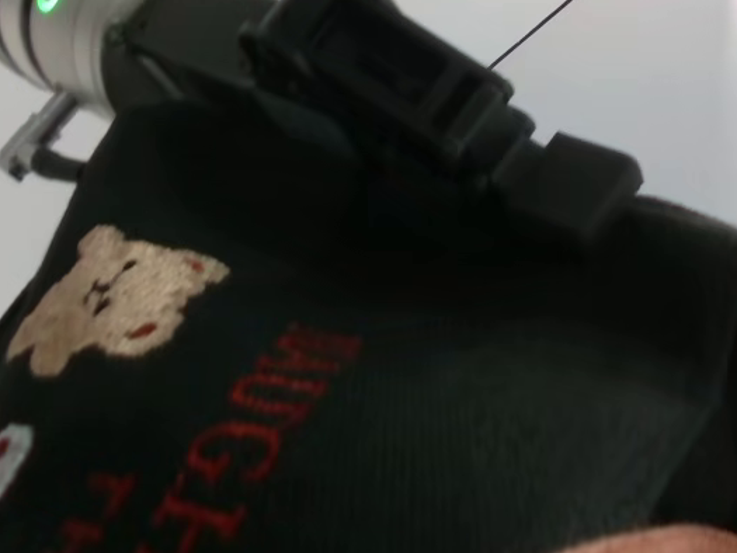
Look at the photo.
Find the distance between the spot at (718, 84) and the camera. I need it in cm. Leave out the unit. 73.6
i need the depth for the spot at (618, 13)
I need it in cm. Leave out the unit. 81.3
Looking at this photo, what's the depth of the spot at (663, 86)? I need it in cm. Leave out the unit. 75.0
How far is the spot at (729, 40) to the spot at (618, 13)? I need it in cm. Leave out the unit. 10.5
